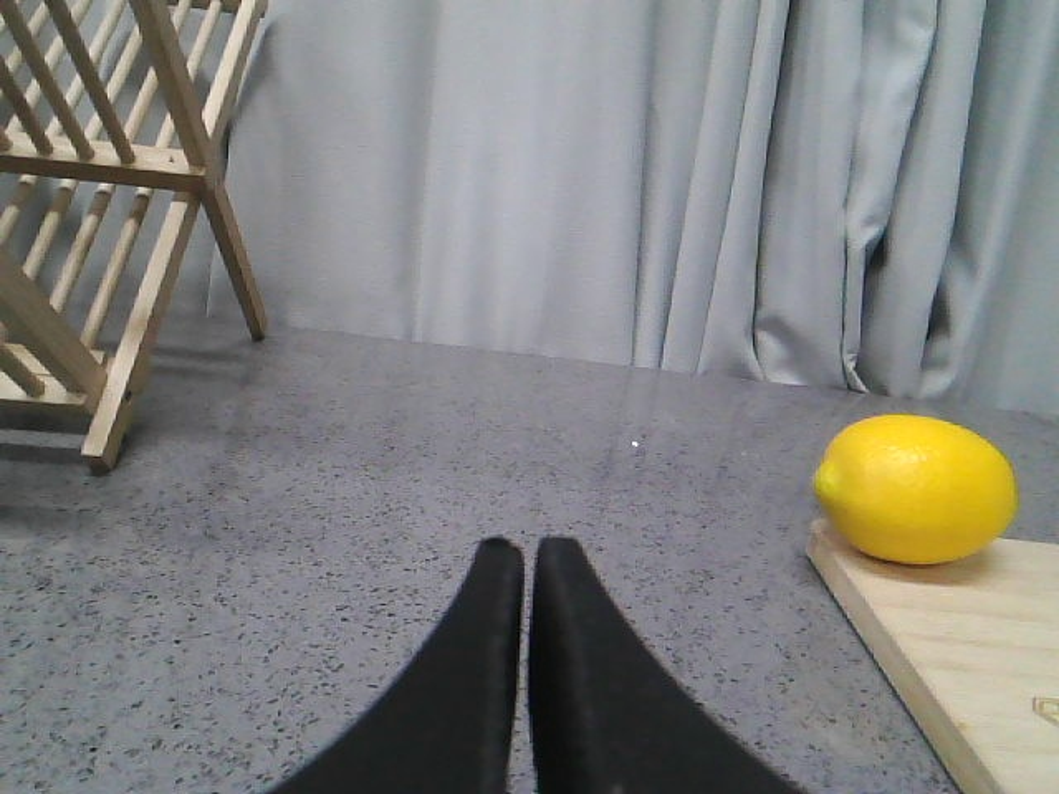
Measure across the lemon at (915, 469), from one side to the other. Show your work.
Real size ≈ 6.3 cm
Opposite edges: (915, 416), (915, 563)
Size in the image = 563 - 416 = 147 px
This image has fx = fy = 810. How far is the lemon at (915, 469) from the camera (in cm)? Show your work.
Distance = focal length × real size / size in the image = 810 × 6.3 / 147 = 34.7 cm
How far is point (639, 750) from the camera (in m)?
0.07
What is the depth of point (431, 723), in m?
0.07
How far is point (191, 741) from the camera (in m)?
0.24
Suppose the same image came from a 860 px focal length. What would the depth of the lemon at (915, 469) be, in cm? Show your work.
Distance = focal length × real size / size in the image = 860 × 6.3 / 147 = 36.9 cm
